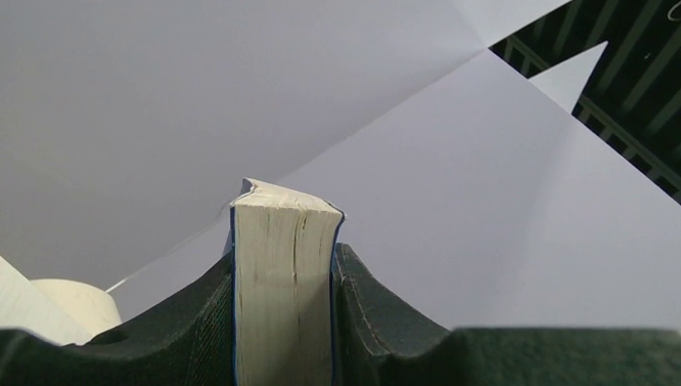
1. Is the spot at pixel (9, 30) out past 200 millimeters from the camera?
yes
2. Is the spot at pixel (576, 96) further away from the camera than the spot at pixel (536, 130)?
yes
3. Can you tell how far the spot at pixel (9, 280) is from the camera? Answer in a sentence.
Relative to the camera, the spot at pixel (9, 280) sits at a depth of 254 millimeters.
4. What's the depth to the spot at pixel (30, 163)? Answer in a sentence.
From the lens, the spot at pixel (30, 163) is about 469 millimeters away.
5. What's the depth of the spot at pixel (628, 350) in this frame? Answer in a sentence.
Looking through the camera, the spot at pixel (628, 350) is about 35 millimeters away.
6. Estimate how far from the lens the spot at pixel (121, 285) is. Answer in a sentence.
The depth of the spot at pixel (121, 285) is 742 millimeters.
